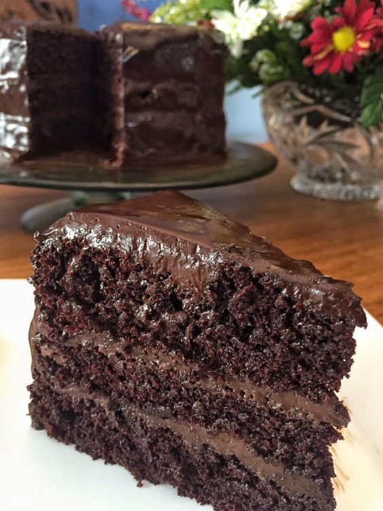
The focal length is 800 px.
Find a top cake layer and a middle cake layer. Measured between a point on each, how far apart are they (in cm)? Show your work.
Top cake layer: pixel (199, 292), depth ≈ 25.3 cm
Middle cake layer: pixel (193, 395), depth ≈ 27.2 cm
Offset across the image ≈ 3.6 cm
Depth offset = 27.2 − 25.3 = 1.9 cm
Distance = √(offset across the image² + depth offset²) = √(3.6² + 1.9²) = 4.1 cm
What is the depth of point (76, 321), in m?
0.279
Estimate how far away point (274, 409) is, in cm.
25.9
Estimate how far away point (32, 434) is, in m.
0.289
